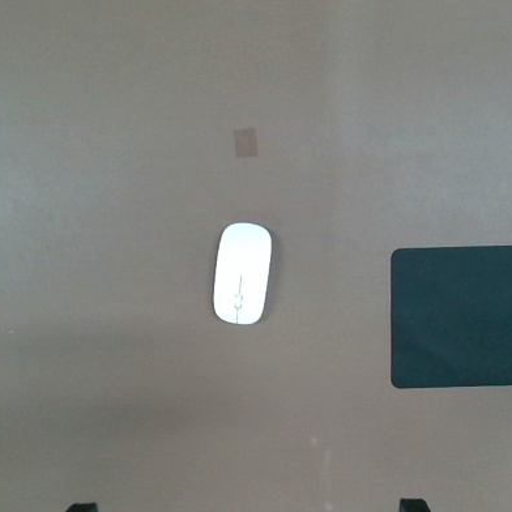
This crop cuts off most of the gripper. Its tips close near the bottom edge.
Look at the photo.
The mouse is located 42.2 cm from the end effector's fingertips.
